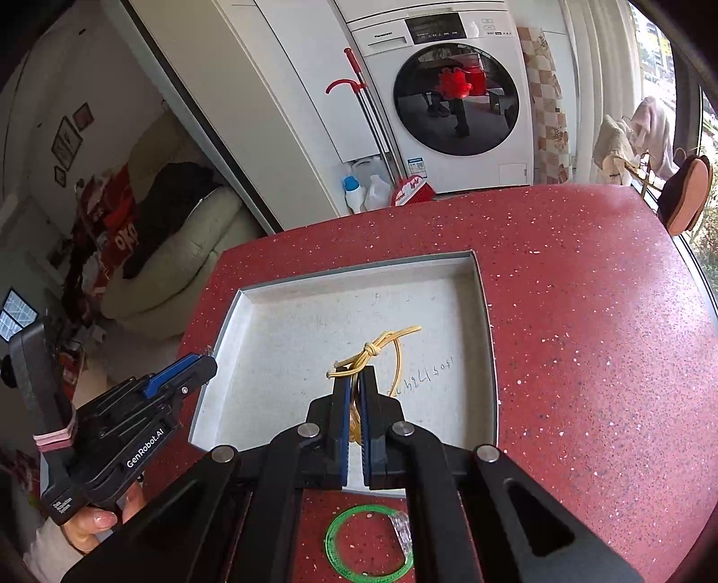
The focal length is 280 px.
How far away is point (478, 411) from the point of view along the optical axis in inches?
7.35

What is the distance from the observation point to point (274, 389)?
273 mm

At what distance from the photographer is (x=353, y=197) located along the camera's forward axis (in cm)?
109.6

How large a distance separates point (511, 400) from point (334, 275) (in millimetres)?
211

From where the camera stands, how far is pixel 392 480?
62 mm

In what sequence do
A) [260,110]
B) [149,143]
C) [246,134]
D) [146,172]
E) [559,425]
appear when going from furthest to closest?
1. [146,172]
2. [149,143]
3. [246,134]
4. [260,110]
5. [559,425]

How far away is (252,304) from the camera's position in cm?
36.1

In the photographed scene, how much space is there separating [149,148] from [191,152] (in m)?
0.35

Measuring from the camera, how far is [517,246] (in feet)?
0.85

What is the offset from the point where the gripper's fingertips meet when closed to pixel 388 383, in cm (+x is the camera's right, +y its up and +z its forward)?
(3.1, -3.1, 10.2)

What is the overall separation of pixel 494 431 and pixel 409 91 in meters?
1.07

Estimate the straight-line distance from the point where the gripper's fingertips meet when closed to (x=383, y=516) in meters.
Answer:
0.14

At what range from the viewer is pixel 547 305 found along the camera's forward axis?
0.21 metres

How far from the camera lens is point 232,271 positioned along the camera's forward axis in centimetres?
44.9

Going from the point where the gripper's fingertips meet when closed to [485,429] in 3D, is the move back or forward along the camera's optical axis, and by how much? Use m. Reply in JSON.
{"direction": "forward", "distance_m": 0.045}

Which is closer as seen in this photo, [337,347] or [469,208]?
[337,347]

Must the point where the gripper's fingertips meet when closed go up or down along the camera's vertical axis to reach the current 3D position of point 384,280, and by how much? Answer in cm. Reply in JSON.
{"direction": "up", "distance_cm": 6.3}

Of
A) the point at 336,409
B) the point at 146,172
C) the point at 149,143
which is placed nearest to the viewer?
the point at 336,409

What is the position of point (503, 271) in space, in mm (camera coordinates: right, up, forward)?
(156, 36, 252)

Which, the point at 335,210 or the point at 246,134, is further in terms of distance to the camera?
the point at 335,210

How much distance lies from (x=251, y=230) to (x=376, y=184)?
569mm

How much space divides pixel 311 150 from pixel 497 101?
0.74 meters

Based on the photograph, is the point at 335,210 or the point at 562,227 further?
the point at 335,210

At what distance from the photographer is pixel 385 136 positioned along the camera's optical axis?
886 millimetres

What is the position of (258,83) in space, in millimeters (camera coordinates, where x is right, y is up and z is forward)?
(-276, 657, 582)

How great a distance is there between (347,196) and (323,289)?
0.91 metres

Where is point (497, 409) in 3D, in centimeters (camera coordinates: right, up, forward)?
(9.7, -6.9, 15.7)
